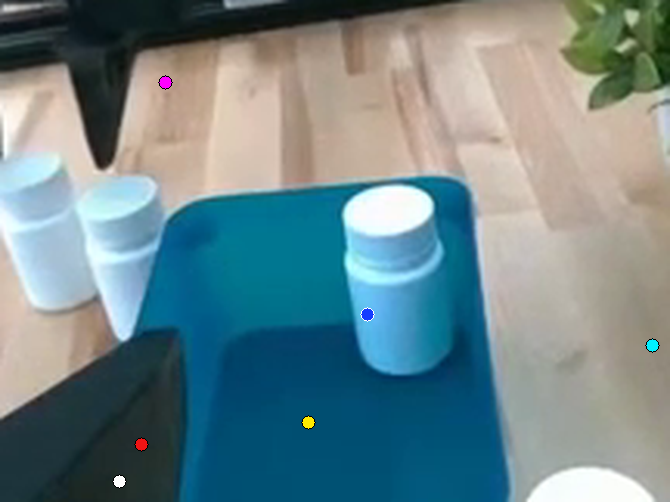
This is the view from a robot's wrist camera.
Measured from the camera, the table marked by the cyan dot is 367 millimeters away.
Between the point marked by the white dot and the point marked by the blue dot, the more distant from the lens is the point marked by the blue dot.
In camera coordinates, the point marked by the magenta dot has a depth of 574 millimeters.
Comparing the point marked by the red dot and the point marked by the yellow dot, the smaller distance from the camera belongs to the point marked by the red dot.
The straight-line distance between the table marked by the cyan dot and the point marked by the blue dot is 105 millimeters.
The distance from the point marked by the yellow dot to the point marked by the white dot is 280 millimeters.
